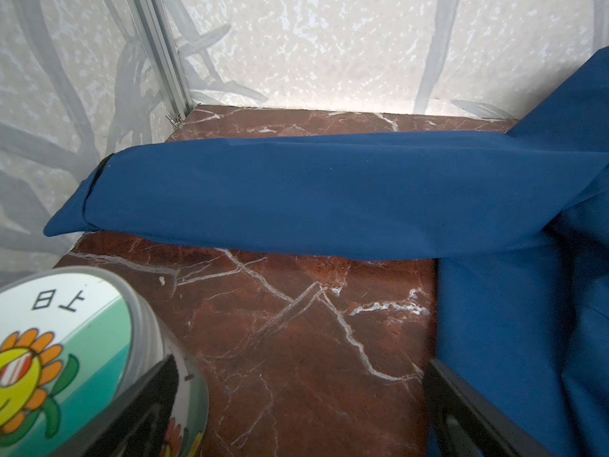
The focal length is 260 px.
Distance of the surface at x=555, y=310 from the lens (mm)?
174 millimetres
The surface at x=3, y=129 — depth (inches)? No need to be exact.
9 inches
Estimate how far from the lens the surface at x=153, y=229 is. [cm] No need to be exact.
21 centimetres
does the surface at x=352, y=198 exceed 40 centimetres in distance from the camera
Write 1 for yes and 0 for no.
0
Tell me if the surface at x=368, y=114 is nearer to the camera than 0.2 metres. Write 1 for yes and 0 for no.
0
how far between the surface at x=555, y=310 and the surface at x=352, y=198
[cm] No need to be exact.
15 centimetres
